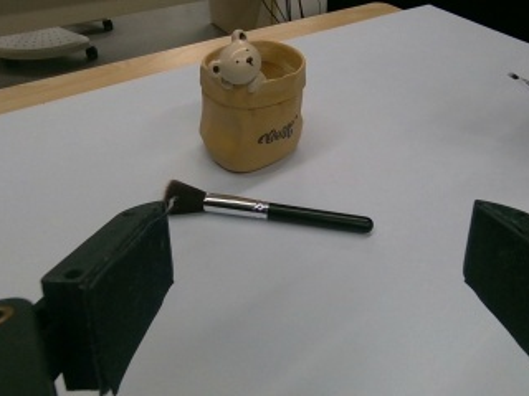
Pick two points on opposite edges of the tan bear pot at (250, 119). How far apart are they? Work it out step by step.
Real span ≈ 7.4 cm
Edge pixels: (202, 106), (300, 106)
Span in pixels = 300 - 202 = 98 px
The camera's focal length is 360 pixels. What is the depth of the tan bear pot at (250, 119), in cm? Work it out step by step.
Distance = focal length · real span / span in pixels = 360 · 7.4 / 98 = 27.2 cm
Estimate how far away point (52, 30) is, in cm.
160.3
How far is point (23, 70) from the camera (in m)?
1.603
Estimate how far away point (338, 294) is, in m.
0.219
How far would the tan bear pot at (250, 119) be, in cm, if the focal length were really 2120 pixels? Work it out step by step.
Distance = focal length · real span / span in pixels = 2120 · 7.4 / 98 = 160.1 cm
